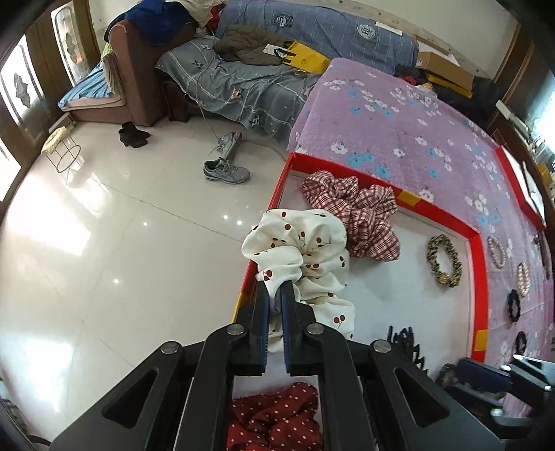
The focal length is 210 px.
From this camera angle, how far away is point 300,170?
18.9cm

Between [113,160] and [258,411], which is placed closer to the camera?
[258,411]

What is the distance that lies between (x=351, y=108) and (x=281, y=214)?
264 mm

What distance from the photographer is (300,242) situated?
5.13 inches

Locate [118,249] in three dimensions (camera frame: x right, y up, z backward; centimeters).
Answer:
(-86.9, -9.9, -93.6)

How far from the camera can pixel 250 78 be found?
3.099 feet

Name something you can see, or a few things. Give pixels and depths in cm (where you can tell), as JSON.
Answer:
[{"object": "red-rimmed tray", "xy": [480, 277]}, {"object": "cream cherry-print scrunchie", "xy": [298, 250], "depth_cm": 12.9}]

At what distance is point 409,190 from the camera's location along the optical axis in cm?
22.8

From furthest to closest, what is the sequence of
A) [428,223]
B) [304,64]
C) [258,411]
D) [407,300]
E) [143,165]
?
1. [143,165]
2. [304,64]
3. [428,223]
4. [407,300]
5. [258,411]

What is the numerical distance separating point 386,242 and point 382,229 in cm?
1.0

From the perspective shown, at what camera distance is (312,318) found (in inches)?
3.48

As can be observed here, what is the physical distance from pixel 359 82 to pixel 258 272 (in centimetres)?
44.9

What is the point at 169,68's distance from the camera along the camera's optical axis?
920 millimetres

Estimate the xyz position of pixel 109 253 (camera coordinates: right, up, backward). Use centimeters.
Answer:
(-92.9, -12.0, -92.1)

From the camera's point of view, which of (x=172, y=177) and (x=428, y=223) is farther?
(x=172, y=177)

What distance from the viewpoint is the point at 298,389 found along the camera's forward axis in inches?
4.41

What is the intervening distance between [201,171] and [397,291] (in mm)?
1211

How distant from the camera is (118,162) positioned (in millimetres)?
1182
